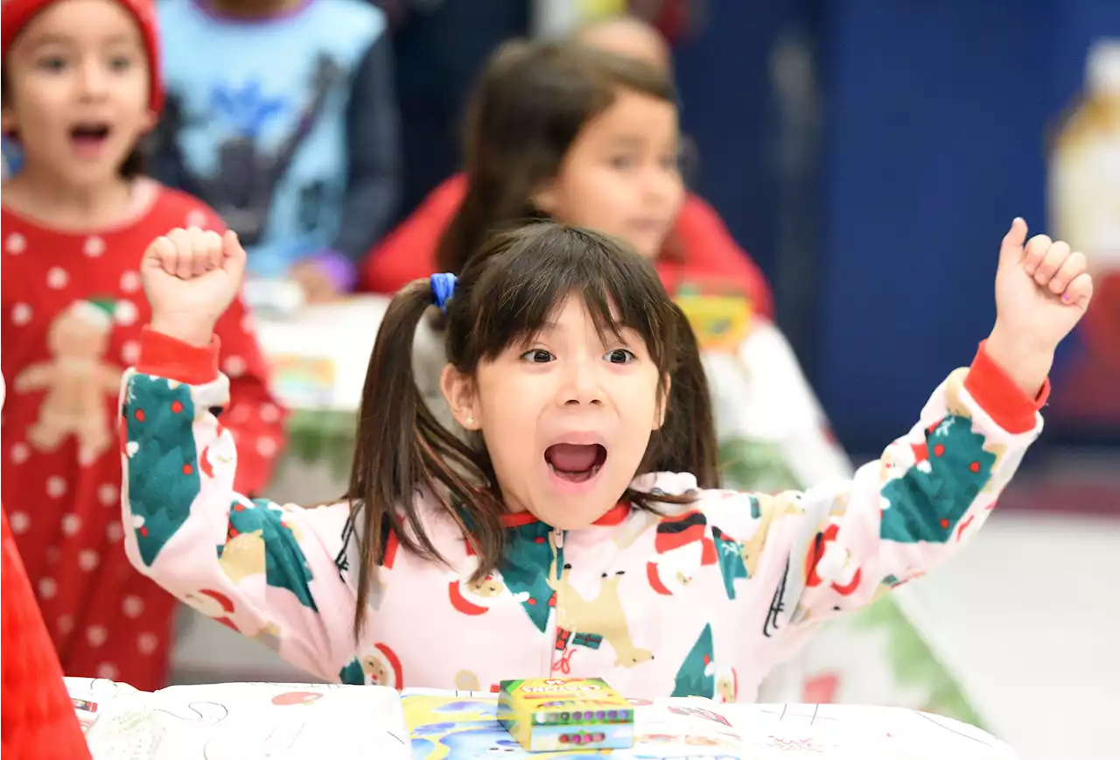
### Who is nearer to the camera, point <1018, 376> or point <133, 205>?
point <1018, 376>

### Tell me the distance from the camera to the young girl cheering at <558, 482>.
approximately 1.58 metres

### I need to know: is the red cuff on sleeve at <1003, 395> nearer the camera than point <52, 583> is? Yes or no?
yes

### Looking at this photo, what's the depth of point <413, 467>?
approximately 1.65 metres

